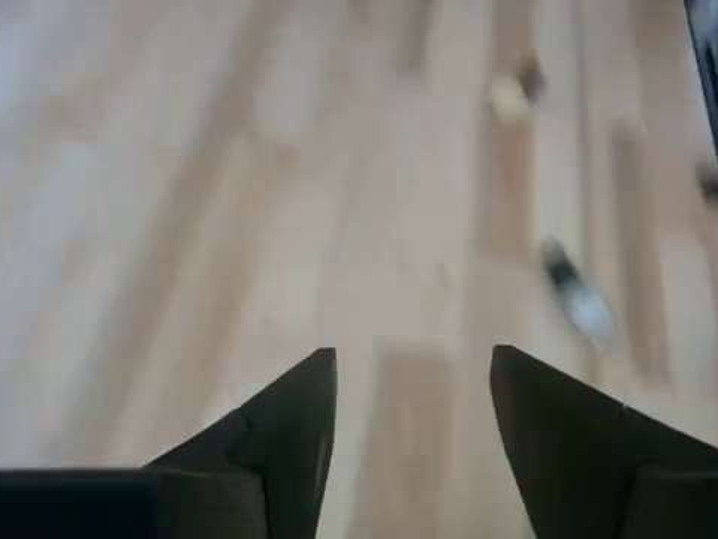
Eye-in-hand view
I'm wondering how far the surface at (x=492, y=502) is from the surface at (x=433, y=403). Answer in cm. -> Approx. 6.0 cm
distance from camera to the surface at (x=433, y=403) (cm)? -> Approx. 27.9 cm
What depth would a depth sensor at the camera report for the surface at (x=120, y=404) (cm)? -> Approx. 28.2 cm
Estimate how far the surface at (x=275, y=316) lies from the surface at (x=479, y=391) in the physical scene. Answer in cm. -> Approx. 13.2 cm
How far back from the lens is the surface at (x=492, y=502) (cm)? -> Approx. 25.5 cm
Is the surface at (x=479, y=391) nearer to the point the photo was taken from than the surface at (x=675, y=241)? (yes/no) -> Yes
